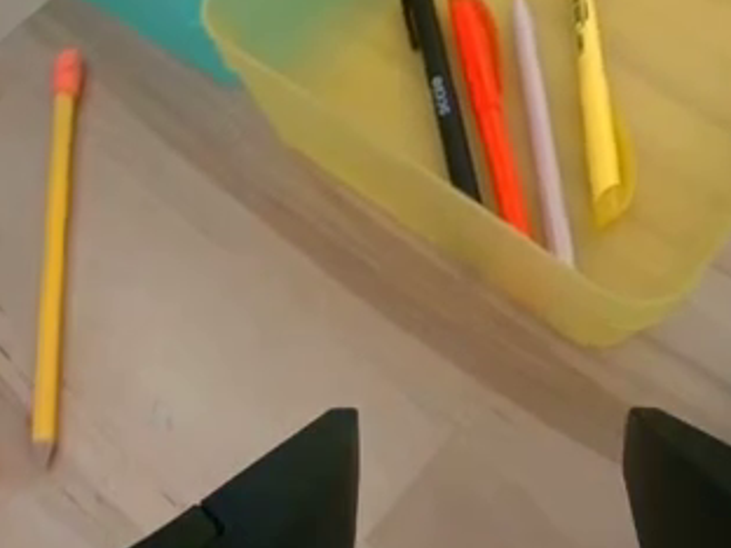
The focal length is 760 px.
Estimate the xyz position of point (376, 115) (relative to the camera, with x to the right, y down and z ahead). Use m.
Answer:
(0.005, -0.065, 0.319)

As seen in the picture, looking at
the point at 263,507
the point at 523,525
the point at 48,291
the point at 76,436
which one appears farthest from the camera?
the point at 48,291

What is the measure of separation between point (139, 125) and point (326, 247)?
10.3cm

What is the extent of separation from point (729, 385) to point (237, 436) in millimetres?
175

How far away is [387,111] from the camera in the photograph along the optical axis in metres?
0.319

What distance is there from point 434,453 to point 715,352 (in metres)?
0.107

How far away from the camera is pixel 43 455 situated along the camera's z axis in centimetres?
28.0

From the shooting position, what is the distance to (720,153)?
0.954ft

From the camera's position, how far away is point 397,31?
0.334 meters

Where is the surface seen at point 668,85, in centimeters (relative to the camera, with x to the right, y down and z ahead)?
(12.6, -7.8, 30.6)

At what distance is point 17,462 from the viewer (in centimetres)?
28.1

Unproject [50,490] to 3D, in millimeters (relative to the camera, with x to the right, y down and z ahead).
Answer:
(-110, 76, 275)

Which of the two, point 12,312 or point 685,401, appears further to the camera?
point 12,312

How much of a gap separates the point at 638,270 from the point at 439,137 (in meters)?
0.096

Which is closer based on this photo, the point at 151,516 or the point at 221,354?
the point at 151,516

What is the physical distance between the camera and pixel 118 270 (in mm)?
307

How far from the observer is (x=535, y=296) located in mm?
251

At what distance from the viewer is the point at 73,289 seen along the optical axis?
307 mm

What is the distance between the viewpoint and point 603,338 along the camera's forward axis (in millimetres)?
252

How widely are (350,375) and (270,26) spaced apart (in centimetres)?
14.0

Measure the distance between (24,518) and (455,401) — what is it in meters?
0.156

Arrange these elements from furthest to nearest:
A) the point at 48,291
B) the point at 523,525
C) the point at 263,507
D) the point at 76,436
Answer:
1. the point at 48,291
2. the point at 76,436
3. the point at 523,525
4. the point at 263,507
